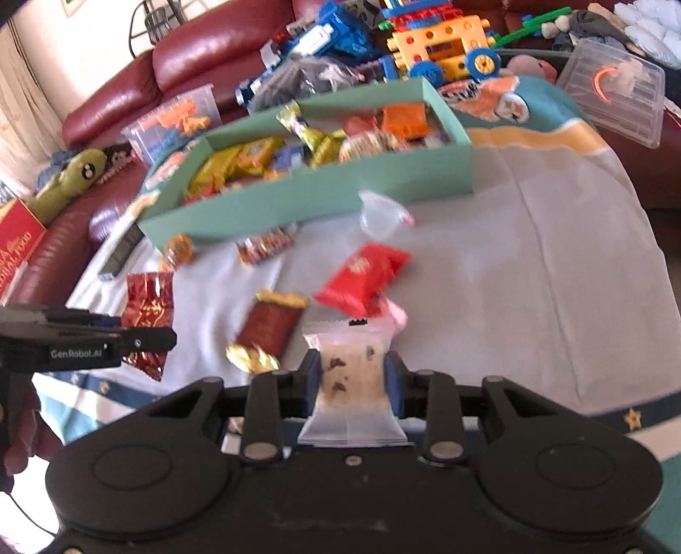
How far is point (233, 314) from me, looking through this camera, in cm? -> Roughly 27.0 cm from the viewpoint.
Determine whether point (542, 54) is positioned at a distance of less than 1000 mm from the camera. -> Yes
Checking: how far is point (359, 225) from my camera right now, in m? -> Maybe 0.301 m.
